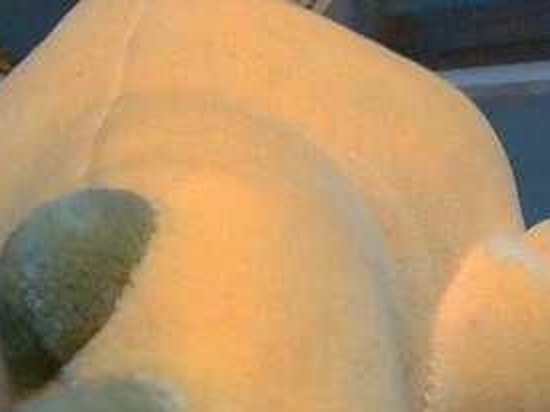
depth from camera for pixel (541, 363)
Reply in plain English.
Answer:
Pixel (541, 363) sits about 11.8 cm away.
Work out which of pixel (21, 339) and pixel (525, 237) is closer to the camera. Reply in plain English.
Answer:
That would be pixel (21, 339).
Let me know whether pixel (55, 267) is farther from the camera than 10 cm.
Answer:
no
Can you estimate how far pixel (525, 237) is from pixel (281, 289)? Reply in plain English.
Answer:
Estimated: 7.9 cm.
Guess how far pixel (131, 255) is from the lens. Reply in plain English.
Answer:
Approximately 6.8 cm.
If you measured straight from pixel (541, 363) to pixel (21, 339) with a ruler, what would you get? Reply in plain English.
Answer:
roughly 7.8 cm
In this image, is pixel (281, 289) over 4 cm away from the camera?
Answer:
yes
If I drew a straight line from pixel (55, 267) to pixel (133, 281), how long would it be? Reply in plain English.
Answer:
Straight line: 0.7 cm.
